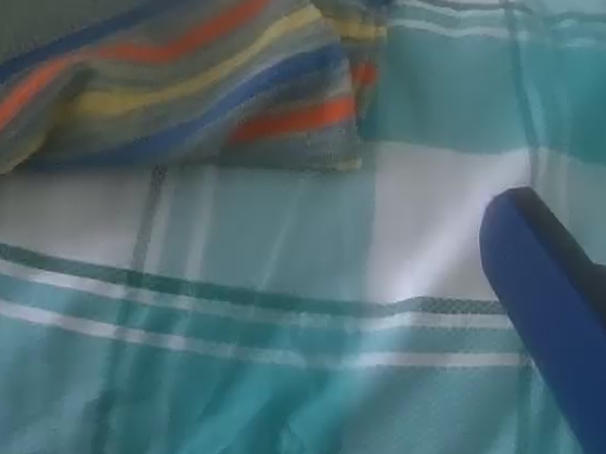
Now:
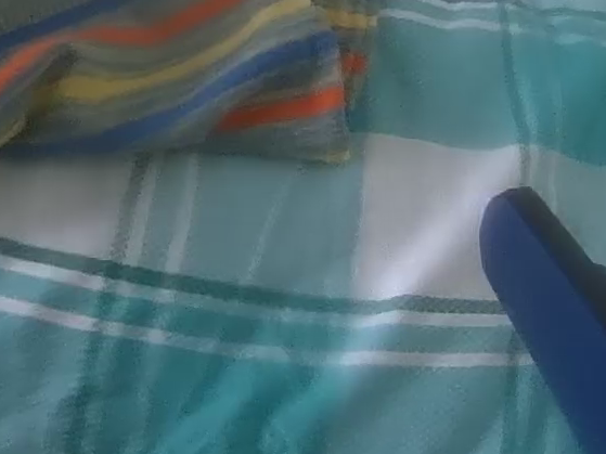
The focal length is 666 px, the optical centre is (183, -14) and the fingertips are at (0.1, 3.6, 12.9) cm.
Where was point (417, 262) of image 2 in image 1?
[429, 265]
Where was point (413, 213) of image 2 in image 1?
[424, 218]
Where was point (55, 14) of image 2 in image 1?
[72, 33]
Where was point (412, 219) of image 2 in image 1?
[423, 223]
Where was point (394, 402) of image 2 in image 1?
[406, 403]
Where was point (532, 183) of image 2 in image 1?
[539, 186]
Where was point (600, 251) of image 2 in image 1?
[604, 252]
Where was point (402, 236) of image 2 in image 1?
[413, 241]
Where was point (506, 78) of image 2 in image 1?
[515, 83]
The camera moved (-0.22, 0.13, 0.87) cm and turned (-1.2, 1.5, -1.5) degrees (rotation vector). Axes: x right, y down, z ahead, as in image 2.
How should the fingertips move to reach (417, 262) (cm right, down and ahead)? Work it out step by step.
In image 1: (429, 265)
Lens distortion: too large to triangulate
Depth by eye ≈ 23.7 cm
Right of the camera ≈ 9.3 cm
Down from the camera ≈ 11.0 cm
Offset = (right, down, depth) − fingertips = (9.3, 11.0, 23.7) − (0.1, 3.6, 12.9) = (9.2, 7.4, 10.8) cm
If I closed now, would that point be between the fingertips? no
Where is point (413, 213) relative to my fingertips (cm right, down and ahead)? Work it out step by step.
In image 1: (424, 218)
Lens distortion: too large to triangulate
Depth by eye ≈ 25.0 cm
Right of the camera ≈ 9.4 cm
Down from the camera ≈ 9.3 cm
Offset = (right, down, depth) − fingertips = (9.4, 9.3, 25.0) − (0.1, 3.6, 12.9) = (9.3, 5.7, 12.1) cm
If I closed now, would that point be between the fingertips? no
